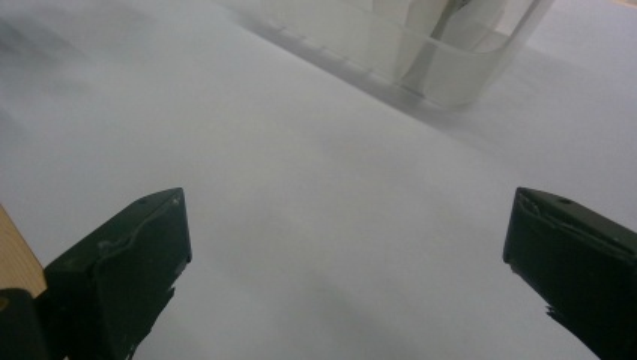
<question>How far off is the packet near (439, 23) from whoever took this picture?
(1) 20.6cm (2) 9.6cm</question>
<answer>(1) 20.6cm</answer>
<question>I want to know how far the tub near (419, 63) is from the camera.
(1) 22.3cm (2) 44.4cm</question>
<answer>(1) 22.3cm</answer>
<question>How far does the point at (217, 219) lie from the point of view of this shot?
(1) 19.1cm (2) 33.5cm</question>
<answer>(1) 19.1cm</answer>
